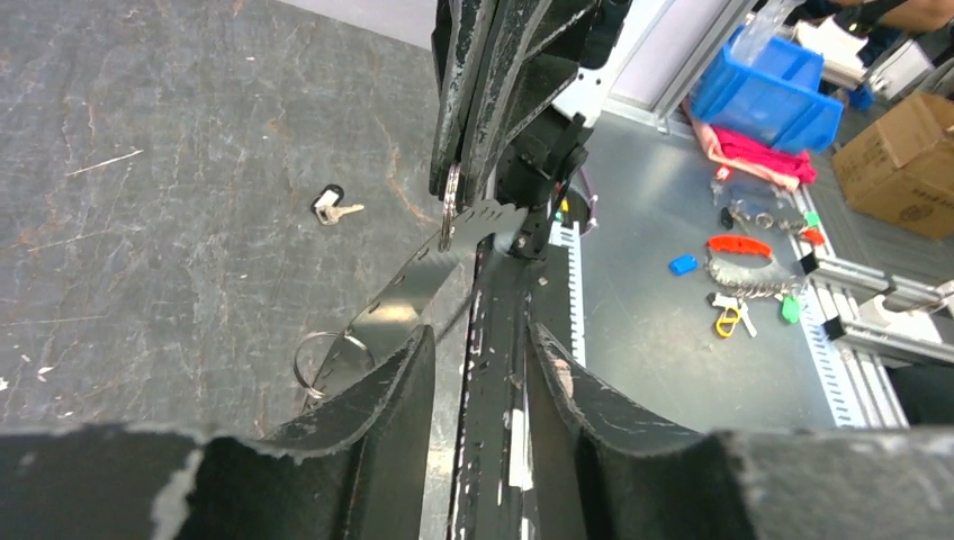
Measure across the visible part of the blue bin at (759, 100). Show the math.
Physical size ≈ 22.1 cm
Edges: (709, 67), (839, 117)
Size in pixels = √((839 - 709)² + (117 - 67)²) = 139 px
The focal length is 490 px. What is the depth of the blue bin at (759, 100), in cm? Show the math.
Distance = focal length × physical size / size in pixels = 490 × 22.1 / 139 = 77.9 cm
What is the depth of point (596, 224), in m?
0.65
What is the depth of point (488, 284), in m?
0.54
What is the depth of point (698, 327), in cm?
60.3
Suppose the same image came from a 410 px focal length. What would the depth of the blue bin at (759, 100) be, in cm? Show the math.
Distance = focal length × physical size / size in pixels = 410 × 22.1 / 139 = 65.2 cm
